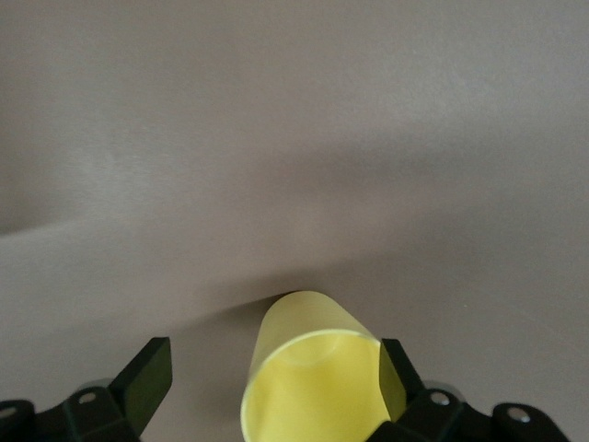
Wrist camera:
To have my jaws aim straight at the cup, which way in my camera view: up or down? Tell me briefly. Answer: Should be down.
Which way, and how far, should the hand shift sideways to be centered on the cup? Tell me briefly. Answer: Probably 0.7 inches right.
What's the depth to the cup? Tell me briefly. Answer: Somewhere near 8.3 inches.
